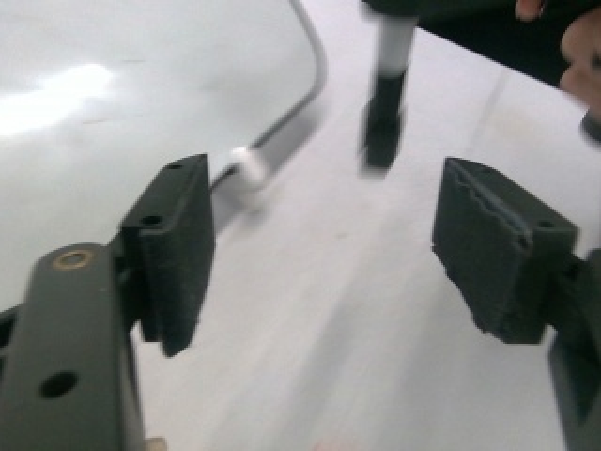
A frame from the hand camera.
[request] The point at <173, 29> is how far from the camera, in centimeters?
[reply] 19.7
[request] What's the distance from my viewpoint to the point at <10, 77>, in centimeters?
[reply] 14.6
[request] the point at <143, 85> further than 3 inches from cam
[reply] yes
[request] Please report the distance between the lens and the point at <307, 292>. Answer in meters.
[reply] 0.211
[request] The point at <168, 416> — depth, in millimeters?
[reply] 163
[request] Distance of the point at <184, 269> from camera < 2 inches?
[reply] no
